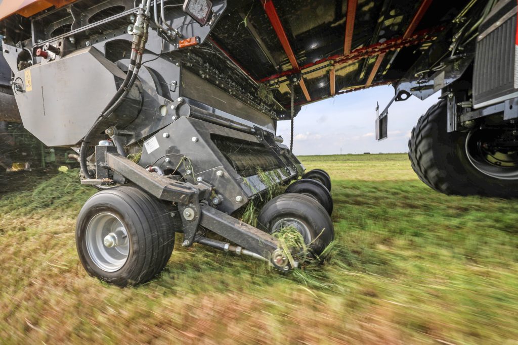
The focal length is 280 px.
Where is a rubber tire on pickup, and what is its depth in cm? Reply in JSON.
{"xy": [138, 230], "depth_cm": 99.5}
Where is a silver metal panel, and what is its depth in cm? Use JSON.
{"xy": [65, 95], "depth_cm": 143.6}
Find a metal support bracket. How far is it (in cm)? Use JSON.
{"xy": [151, 179], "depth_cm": 106.2}
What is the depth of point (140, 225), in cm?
100.0
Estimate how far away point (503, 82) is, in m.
1.329
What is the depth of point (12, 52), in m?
1.713
